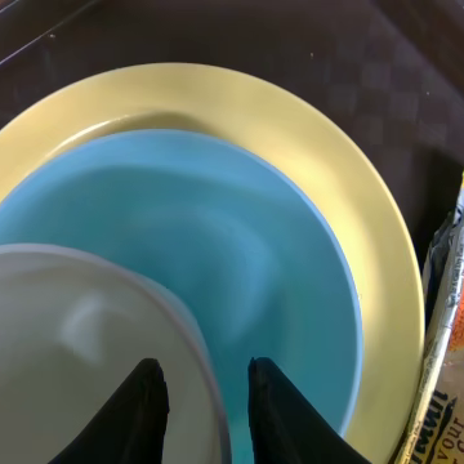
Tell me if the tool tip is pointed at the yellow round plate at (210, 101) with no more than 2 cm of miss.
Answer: no
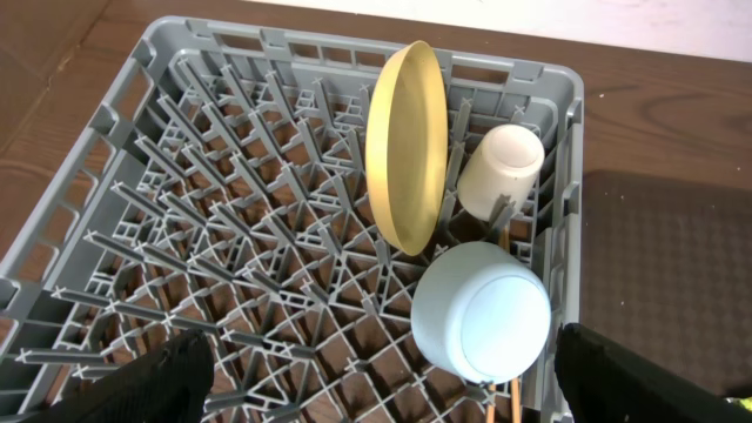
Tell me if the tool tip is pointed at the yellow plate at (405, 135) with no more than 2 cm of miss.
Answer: no
